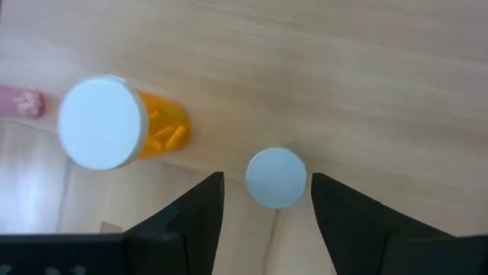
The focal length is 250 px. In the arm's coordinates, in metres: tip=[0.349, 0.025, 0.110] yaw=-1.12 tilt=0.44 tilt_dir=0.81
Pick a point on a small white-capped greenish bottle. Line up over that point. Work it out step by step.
Small white-capped greenish bottle: pixel (276, 177)
Going straight down, the gripper lands at: (269, 182)
Offset right in the image ≈ 0.004 m
Offset up in the image ≈ 0.003 m
Image right, in the arm's axes = (cos(yaw), sin(yaw)) = (cos(-1.12), sin(-1.12)) = (0.436, -0.900)
Image up, in the arm's axes = (-sin(yaw), cos(yaw)) = (0.900, 0.436)
Move = offset right × image right + offset up × image up = 0.004 × (0.436, -0.900) + 0.003 × (0.900, 0.436) = (0.004, -0.002) m
Target = tip + move = (0.349, 0.025) + (0.004, -0.002) = (0.353, 0.023) m
Distance to move = √(0.004² + (-0.002)²) = 0.004 m
Lined up before the move (within 0.02 m)? 0.004 < 0.02, so yes
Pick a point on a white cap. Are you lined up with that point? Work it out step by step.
White cap: pixel (104, 121)
Going straight down, the gripper lands at: (269, 182)
Offset right in the image ≈ -0.074 m
Offset up in the image ≈ 0.027 m
Image right, in the arm's axes = (cos(yaw), sin(yaw)) = (cos(-1.12), sin(-1.12)) = (0.436, -0.900)
Image up, in the arm's axes = (-sin(yaw), cos(yaw)) = (0.900, 0.436)
Move = offset right × image right + offset up × image up = -0.074 × (0.436, -0.900) + 0.027 × (0.900, 0.436) = (-0.008, 0.078) m
Target = tip + move = (0.349, 0.025) + (-0.008, 0.078) = (0.341, 0.103) m
Distance to move = √((-0.008)² + 0.078²) = 0.078 m
Lined up (within 0.02 m)? 0.078 ≥ 0.02, so no
